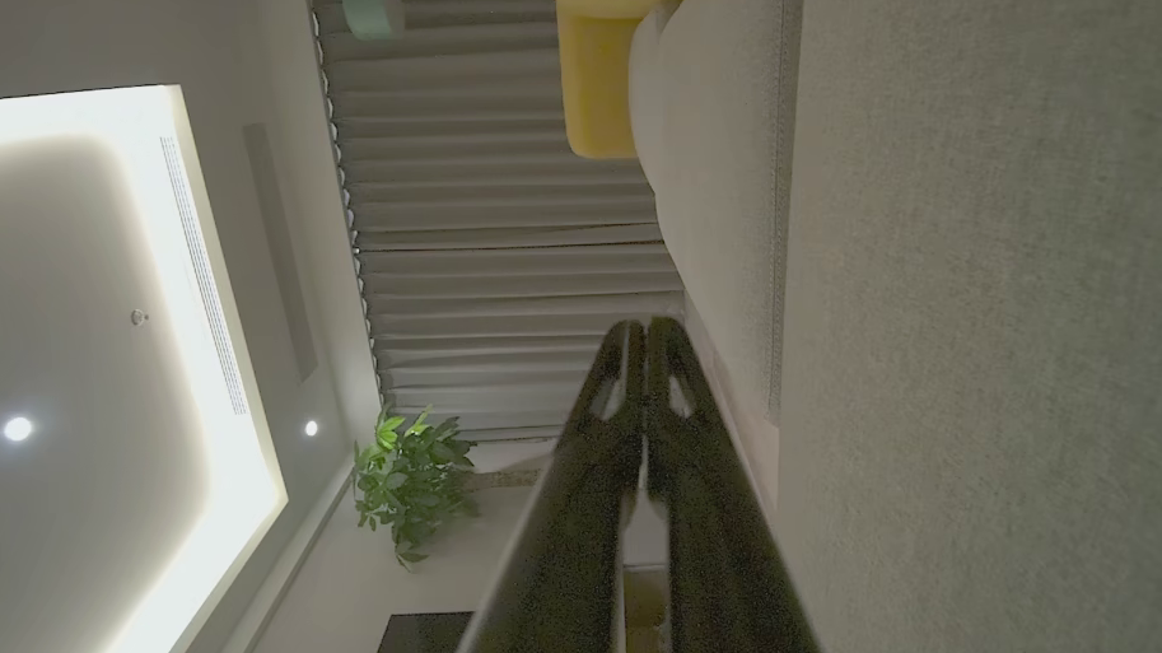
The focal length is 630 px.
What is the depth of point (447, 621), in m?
2.882
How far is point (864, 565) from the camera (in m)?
0.273
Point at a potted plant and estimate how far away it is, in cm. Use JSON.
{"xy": [415, 469], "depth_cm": 342.3}
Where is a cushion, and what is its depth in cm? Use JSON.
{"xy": [715, 49], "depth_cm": 71.5}
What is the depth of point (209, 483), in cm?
272.9
